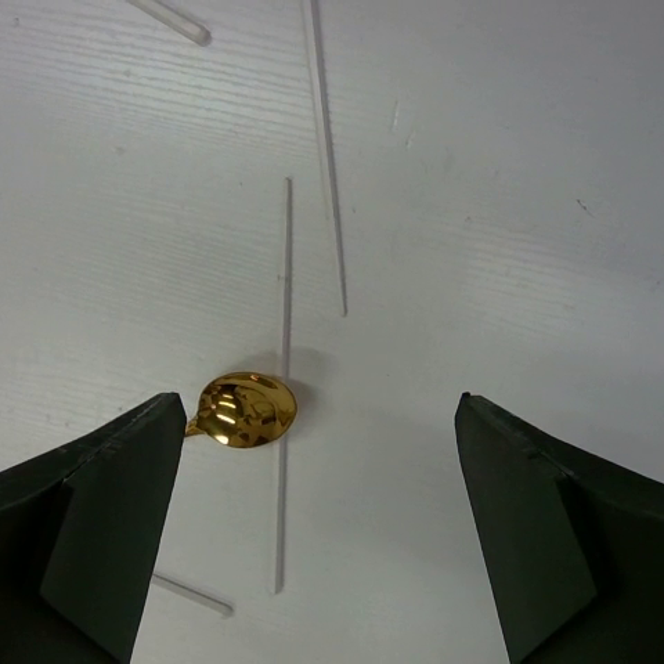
Input: how much distance between gripper fingers and the thin straight white stick at [310, 24]
Output: Distance from the fingertips to the thin straight white stick at [310, 24]: 0.199 m.
Input: In gripper-forward terms, how far away is the long thin stick at [215, 602] from the tips?
Output: Depth-wise, along the approach, the long thin stick at [215, 602] lies in front of the fingers by 0.007 m.
Input: Which way should I jog the tool to line it up with the long thin stick at [215, 602], left or right?
Output: For alignment with the long thin stick at [215, 602], the direction of travel is left.
